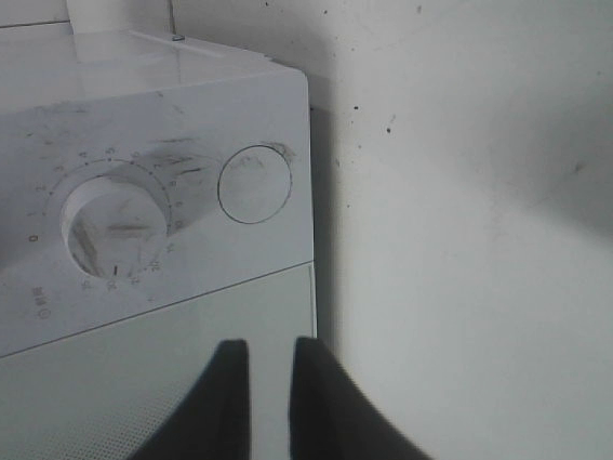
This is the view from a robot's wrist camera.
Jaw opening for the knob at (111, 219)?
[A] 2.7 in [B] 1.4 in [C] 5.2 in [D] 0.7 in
B
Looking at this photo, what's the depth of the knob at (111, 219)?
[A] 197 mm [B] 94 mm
A
